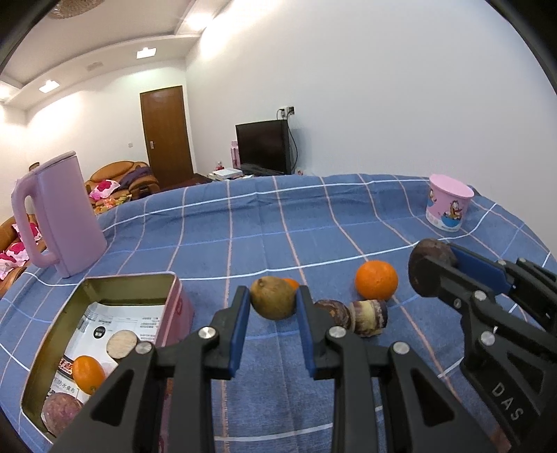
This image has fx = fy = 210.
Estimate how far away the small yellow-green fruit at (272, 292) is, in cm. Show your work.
Actual span: about 2.6 cm
Edge pixels: (272, 276), (272, 320)
Span in pixels = 320 - 276 = 44 px
Distance from the camera = focal length * actual span / span in pixels = 210 * 2.6 / 44 = 12.4 cm
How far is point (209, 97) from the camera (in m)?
2.55
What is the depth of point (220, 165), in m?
2.33
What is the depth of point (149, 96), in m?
2.89
